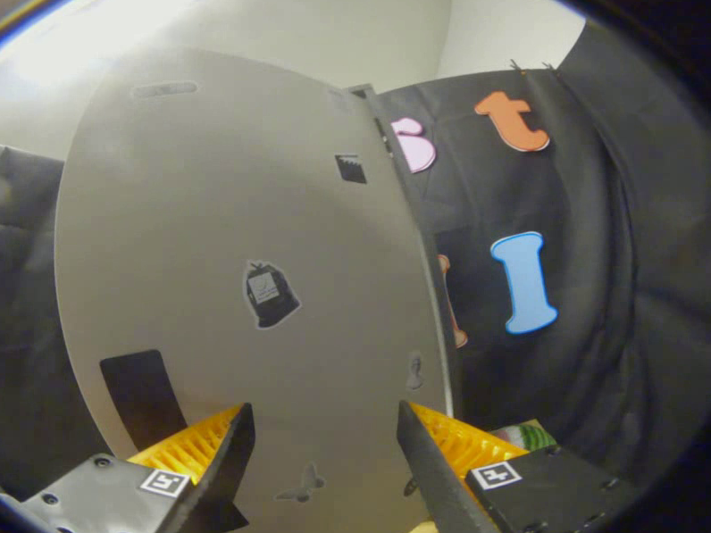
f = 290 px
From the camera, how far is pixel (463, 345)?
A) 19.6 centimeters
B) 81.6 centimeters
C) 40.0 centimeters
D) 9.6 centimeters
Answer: B
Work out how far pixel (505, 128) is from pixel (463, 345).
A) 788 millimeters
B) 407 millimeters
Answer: A
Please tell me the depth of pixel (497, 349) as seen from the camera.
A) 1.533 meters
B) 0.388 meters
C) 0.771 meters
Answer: C
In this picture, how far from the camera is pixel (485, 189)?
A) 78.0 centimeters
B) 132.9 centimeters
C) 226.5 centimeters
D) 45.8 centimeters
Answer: A
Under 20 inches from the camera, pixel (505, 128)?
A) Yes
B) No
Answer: B
